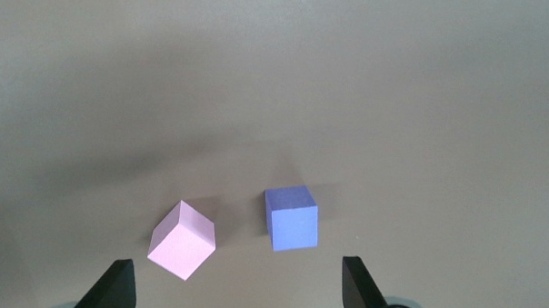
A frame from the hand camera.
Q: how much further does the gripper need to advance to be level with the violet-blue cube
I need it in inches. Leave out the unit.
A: 10.9
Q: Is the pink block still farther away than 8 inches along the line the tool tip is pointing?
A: yes
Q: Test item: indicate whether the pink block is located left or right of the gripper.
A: left
